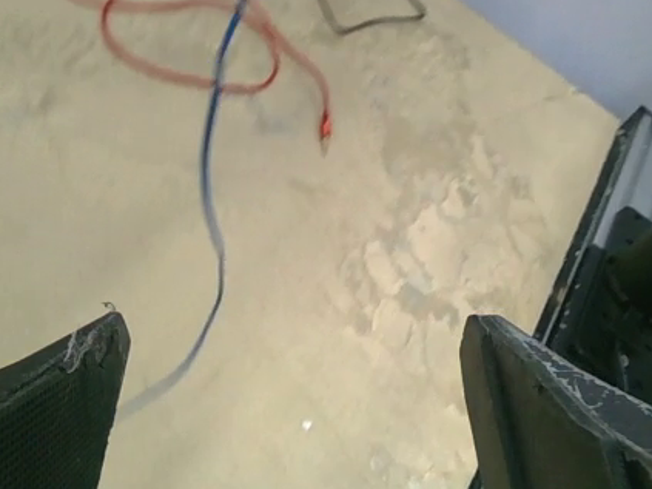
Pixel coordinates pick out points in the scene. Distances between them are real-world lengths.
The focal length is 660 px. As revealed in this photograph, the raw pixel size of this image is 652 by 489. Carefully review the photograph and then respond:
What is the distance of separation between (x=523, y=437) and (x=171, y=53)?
447mm

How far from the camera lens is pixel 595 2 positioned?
694 millimetres

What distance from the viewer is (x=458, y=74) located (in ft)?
2.092

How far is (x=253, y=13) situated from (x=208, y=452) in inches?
14.93

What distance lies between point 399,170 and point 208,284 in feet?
0.645

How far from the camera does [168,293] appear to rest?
38.4 centimetres

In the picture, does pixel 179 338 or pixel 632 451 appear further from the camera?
pixel 179 338

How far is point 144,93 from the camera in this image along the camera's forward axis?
465mm

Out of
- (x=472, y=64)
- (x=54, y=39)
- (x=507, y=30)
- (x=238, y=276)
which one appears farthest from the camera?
(x=507, y=30)

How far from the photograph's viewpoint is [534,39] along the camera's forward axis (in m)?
0.749

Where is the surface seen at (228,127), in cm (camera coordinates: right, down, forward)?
(-7.0, -8.5, 47.7)

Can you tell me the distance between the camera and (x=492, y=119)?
0.615 metres

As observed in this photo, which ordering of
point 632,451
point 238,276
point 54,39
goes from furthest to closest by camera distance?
point 54,39, point 238,276, point 632,451

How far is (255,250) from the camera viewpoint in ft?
1.392

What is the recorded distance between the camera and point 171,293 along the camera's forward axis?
38.4 cm

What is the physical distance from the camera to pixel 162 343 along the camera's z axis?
365 mm

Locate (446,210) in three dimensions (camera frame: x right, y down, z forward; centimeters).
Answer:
(9.4, -2.7, 51.6)

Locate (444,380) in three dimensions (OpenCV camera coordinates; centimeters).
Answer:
(7.6, 8.6, 42.4)

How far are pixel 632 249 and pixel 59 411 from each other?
48.9 centimetres

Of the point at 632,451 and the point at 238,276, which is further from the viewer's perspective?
the point at 238,276

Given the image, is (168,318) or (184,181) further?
(184,181)

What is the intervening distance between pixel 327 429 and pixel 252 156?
0.652ft

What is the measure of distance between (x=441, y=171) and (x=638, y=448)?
1.560 feet
